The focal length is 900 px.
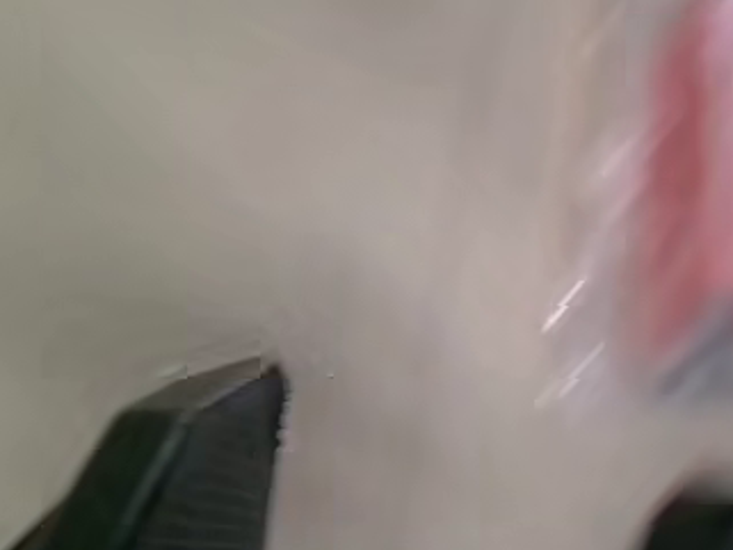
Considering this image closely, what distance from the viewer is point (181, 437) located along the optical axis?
0.243 feet

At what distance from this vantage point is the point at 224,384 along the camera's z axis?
0.286 feet

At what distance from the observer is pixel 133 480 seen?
69 millimetres

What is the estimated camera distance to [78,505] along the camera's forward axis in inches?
2.68

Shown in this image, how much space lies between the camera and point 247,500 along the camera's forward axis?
88 millimetres
